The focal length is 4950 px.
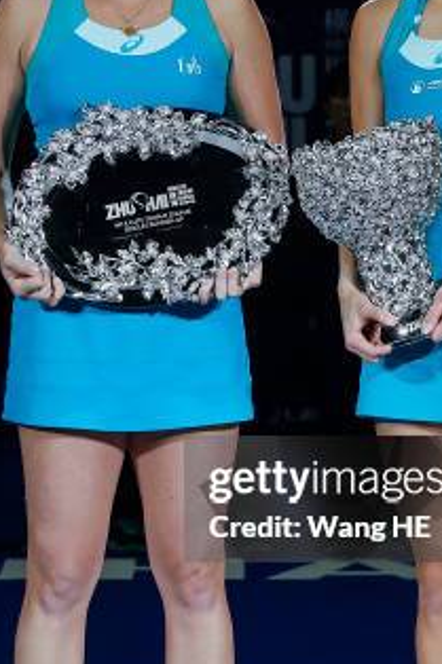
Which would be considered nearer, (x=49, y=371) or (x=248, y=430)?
(x=49, y=371)

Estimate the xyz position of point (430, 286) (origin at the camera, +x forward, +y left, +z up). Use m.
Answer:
(8.06, -0.34, 0.07)

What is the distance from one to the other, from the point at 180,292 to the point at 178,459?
311 mm

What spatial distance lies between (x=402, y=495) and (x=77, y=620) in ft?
1.99

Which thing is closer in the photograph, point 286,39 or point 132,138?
point 132,138

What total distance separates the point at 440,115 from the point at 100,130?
0.59 meters

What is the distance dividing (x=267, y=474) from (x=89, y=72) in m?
0.74

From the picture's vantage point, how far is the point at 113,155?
26.1ft

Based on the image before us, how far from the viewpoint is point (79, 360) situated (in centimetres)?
813

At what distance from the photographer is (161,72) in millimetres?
8170

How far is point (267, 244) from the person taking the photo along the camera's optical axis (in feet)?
26.7

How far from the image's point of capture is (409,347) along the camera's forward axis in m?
8.18

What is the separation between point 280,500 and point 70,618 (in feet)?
1.34

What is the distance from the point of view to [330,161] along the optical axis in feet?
26.4

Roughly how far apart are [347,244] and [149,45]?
47 centimetres

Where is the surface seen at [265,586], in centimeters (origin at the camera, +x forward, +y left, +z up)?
(1508, -14, -78)

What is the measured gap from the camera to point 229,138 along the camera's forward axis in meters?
8.04

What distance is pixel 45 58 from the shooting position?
8.20m

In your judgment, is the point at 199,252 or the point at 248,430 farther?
the point at 248,430

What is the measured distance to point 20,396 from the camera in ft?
27.1

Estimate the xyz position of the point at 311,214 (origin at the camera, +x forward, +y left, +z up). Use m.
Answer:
(8.22, -0.15, 0.19)
